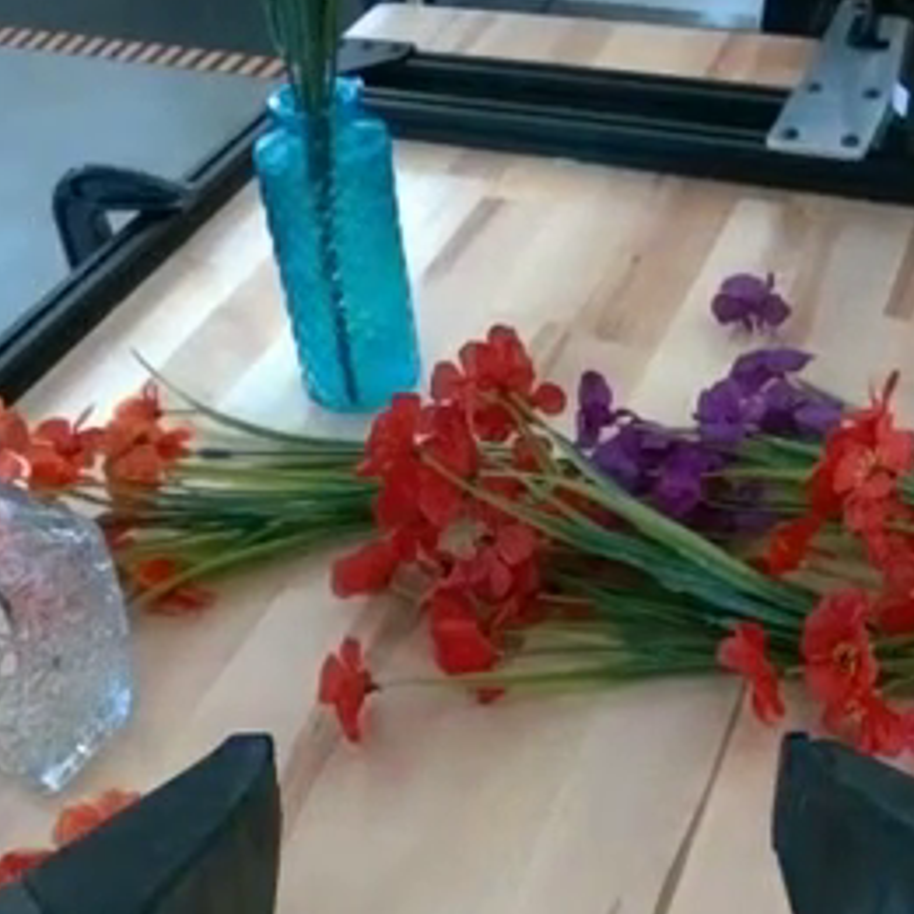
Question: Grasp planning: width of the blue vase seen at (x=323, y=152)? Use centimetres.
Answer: 5.0 cm

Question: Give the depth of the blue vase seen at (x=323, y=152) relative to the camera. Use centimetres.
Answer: 43.0 cm

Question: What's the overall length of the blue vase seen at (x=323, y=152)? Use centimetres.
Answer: 12.5 cm

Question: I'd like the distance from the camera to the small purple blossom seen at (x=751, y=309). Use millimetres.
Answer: 513 mm

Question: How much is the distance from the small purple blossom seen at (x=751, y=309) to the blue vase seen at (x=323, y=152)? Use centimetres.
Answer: 20.7 cm

